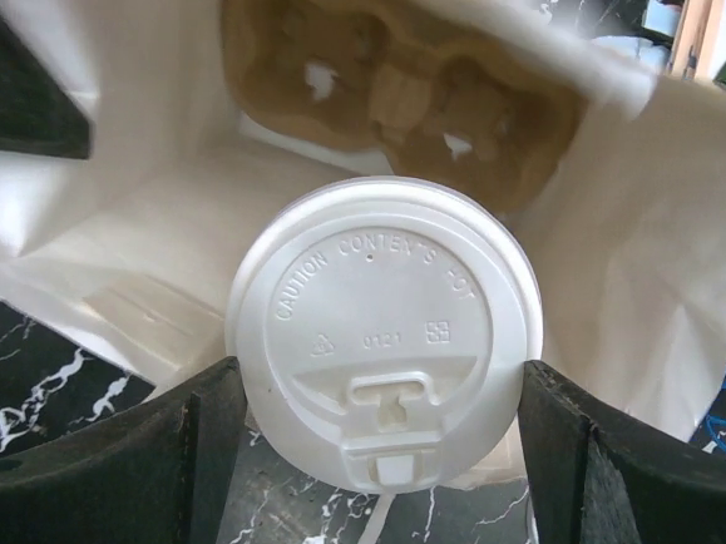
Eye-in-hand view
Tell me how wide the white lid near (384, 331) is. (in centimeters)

Best guess: 7.8 cm.

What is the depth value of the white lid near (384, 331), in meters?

0.136 m from the camera.

